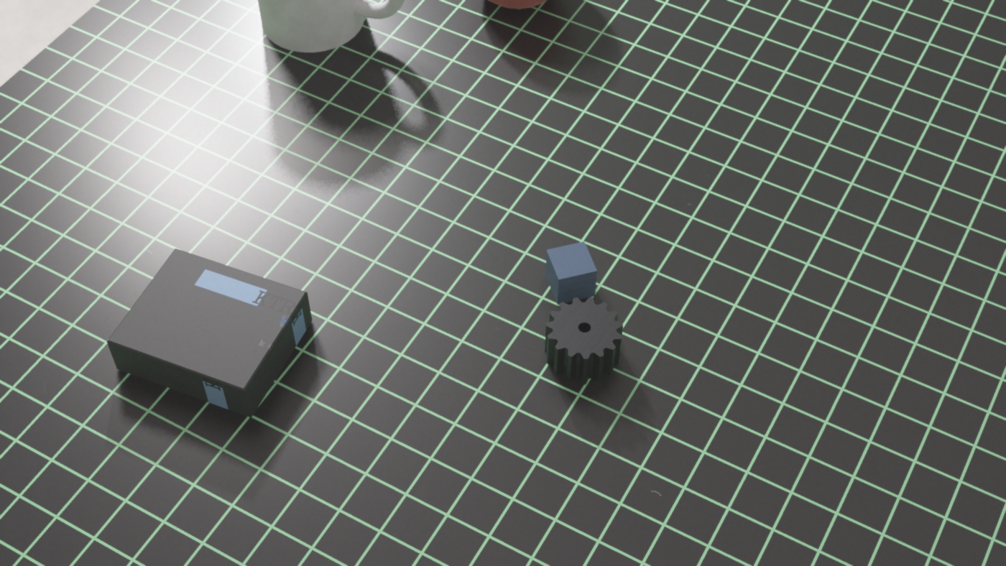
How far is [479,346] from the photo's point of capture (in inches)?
29.47

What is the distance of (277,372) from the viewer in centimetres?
73.4

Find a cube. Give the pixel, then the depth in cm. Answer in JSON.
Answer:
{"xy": [570, 272], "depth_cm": 75.3}

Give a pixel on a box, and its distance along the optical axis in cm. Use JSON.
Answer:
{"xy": [211, 332], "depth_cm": 72.1}

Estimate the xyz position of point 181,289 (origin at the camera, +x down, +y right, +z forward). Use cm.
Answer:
(0.4, -17.4, 73.9)

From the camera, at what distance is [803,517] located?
683 millimetres

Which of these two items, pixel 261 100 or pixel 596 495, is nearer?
pixel 596 495

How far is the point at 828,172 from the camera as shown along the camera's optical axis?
83.1cm

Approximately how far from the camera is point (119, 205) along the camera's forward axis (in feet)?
2.67

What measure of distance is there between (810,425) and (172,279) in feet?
1.15

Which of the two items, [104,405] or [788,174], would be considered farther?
[788,174]

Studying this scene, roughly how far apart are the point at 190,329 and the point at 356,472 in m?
0.12

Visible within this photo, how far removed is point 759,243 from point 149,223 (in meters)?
0.36

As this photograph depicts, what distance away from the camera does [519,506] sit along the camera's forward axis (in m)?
0.69

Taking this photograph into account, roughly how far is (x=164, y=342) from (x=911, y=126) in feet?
1.55

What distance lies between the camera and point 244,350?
2.342 feet

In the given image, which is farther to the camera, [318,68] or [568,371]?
[318,68]

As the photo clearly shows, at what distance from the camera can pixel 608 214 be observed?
2.656 ft

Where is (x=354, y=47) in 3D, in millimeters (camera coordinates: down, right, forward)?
(-156, -98, 902)
